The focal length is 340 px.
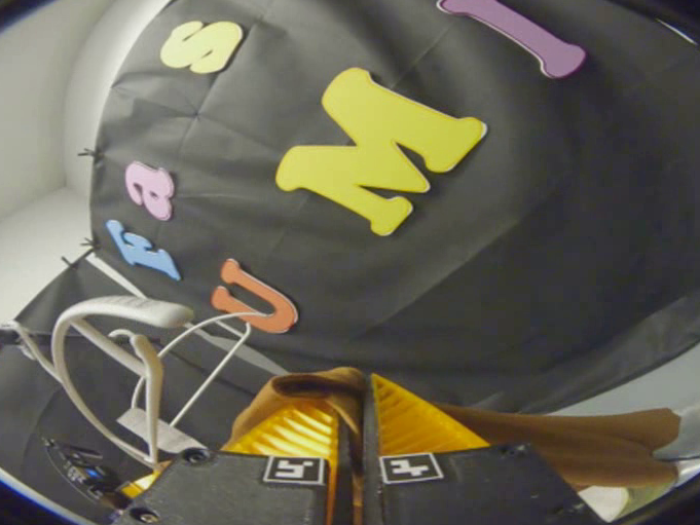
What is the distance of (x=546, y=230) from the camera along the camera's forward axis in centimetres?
58.6

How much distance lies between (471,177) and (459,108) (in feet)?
0.493

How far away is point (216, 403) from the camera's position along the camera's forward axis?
84.7cm

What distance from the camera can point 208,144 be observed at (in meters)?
0.652

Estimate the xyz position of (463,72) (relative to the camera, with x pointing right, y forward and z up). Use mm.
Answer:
(189, 441, 365)

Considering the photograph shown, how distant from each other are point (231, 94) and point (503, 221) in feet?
2.061

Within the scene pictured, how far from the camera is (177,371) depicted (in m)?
0.858

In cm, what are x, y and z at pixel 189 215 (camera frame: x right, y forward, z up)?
(-43.2, 80.0, 14.6)

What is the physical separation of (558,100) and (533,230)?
1.001 ft

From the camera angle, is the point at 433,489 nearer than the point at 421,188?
Yes

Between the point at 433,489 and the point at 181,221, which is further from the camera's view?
the point at 181,221

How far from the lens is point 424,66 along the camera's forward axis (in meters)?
0.453

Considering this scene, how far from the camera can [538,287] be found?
672 mm

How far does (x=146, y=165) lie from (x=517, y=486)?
966mm

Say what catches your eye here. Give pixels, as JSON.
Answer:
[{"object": "garment", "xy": [576, 446]}]

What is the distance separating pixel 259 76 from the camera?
1.716 ft

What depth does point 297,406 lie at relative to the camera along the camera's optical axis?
0.111 metres

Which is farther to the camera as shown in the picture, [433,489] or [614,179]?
[614,179]
